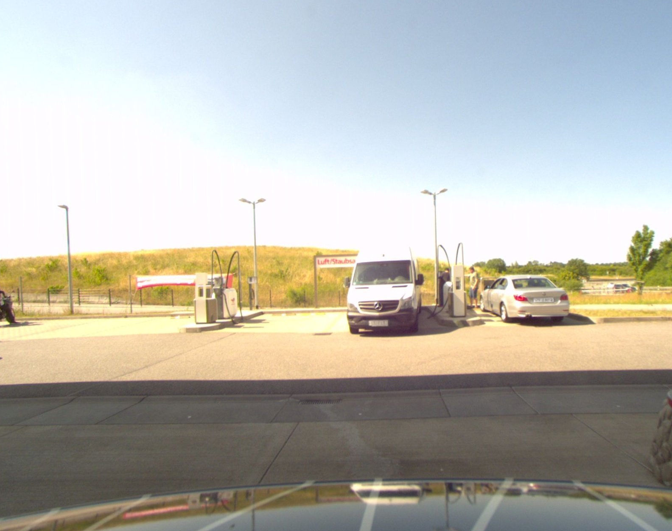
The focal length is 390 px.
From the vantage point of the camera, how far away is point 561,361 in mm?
6734

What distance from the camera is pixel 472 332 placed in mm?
10628

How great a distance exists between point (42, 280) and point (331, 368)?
162 feet

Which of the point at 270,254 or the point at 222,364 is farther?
the point at 270,254

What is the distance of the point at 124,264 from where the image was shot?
48.4m

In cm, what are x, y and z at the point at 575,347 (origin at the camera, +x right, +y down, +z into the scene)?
(541, 183, 804)

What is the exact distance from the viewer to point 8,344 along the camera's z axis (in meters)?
13.2

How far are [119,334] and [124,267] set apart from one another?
1504 inches

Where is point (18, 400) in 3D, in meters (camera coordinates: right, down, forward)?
(-4.73, 2.05, 6.34)

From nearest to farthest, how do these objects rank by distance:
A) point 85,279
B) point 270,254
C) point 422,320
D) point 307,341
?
point 307,341 < point 422,320 < point 85,279 < point 270,254

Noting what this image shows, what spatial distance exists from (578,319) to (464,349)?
17.8ft

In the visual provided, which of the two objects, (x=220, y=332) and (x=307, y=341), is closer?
(x=307, y=341)

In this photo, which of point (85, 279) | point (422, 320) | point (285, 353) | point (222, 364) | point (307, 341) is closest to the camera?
point (222, 364)

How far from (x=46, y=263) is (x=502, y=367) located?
56.9 m

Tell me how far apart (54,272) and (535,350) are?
5231 centimetres

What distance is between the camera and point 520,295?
10698 millimetres

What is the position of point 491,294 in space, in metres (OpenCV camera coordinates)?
(5.53, 1.02, 13.05)

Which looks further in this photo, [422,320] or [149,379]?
[422,320]

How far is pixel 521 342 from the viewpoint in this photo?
8.72 metres

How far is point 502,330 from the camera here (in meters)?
10.7

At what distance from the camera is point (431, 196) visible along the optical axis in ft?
55.9

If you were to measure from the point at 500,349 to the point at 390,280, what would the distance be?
4761 mm

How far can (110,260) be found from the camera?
48.7 metres
